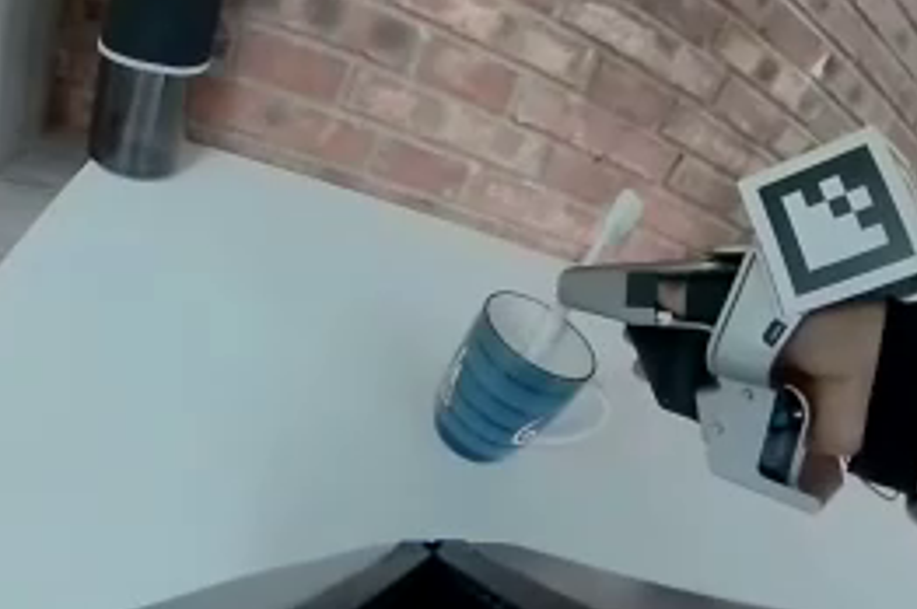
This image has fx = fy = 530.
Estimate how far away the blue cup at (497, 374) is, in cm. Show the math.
Actual size ≈ 6.8 cm
Edge pixels: (457, 354), (566, 409)
Size in the image = sqrt((566 - 457)^2 + (409 - 354)^2) = 122 px
Distance from the camera = focal length * actual size / size in the image = 530 * 6.8 / 122 = 29.5 cm
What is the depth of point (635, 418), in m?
0.46
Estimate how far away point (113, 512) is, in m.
0.21
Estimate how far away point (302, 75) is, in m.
0.49
